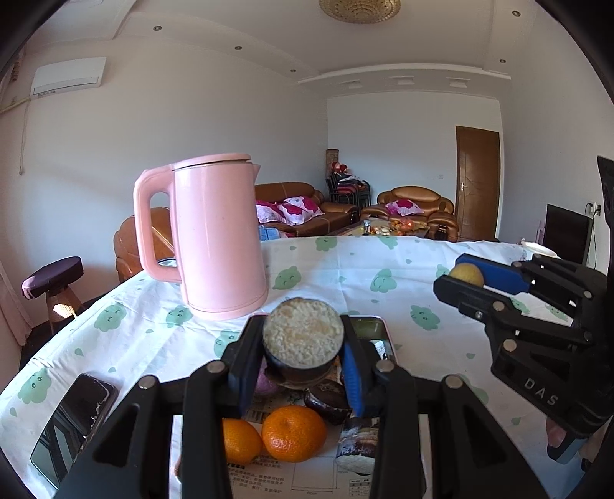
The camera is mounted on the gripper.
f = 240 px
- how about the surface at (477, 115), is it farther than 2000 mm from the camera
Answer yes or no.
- Yes
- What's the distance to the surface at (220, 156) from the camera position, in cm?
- The distance from the camera to the surface at (220, 156) is 26 cm.
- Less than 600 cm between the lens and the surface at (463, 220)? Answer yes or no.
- Yes
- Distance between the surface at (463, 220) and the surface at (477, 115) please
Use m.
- Taking depth into account, the surface at (463, 220) and the surface at (477, 115) are 2.03 m apart.
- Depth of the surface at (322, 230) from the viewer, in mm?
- From where the picture was taken, the surface at (322, 230) is about 2771 mm away.
